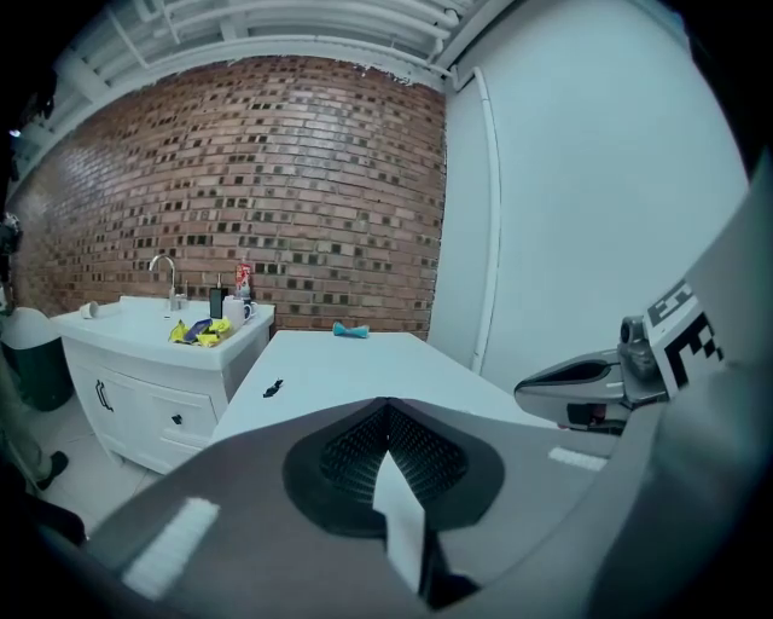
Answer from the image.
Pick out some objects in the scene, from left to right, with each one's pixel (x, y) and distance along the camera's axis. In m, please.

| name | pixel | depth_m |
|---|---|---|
| black soap bottle | [216, 295] | 0.591 |
| yellow snack package | [221, 325] | 0.416 |

